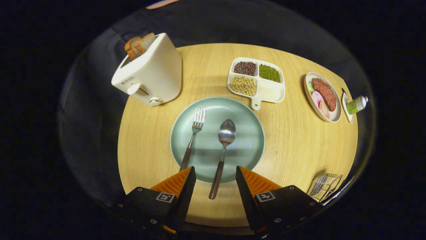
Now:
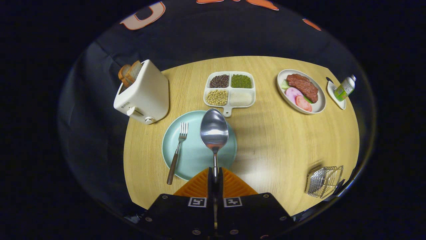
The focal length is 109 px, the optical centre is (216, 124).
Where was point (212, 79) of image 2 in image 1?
[237, 64]
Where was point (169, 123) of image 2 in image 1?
[181, 108]
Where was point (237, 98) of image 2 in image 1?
[266, 91]
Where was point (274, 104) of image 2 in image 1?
[299, 104]
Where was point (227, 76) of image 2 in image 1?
[254, 64]
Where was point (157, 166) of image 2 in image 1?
[161, 158]
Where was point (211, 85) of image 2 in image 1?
[235, 70]
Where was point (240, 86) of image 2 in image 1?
[269, 78]
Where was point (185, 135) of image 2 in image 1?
[200, 125]
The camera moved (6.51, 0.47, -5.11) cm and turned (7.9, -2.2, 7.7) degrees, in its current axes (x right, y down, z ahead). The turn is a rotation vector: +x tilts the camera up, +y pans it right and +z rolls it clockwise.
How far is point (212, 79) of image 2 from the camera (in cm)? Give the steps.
Match in image 1: (237, 64)
Lens distortion: too large to triangulate
Depth by eye ≈ 36.2 cm
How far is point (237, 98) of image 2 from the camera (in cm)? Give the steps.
Match in image 1: (266, 91)
Lens distortion: too large to triangulate
Depth by eye ≈ 31.4 cm
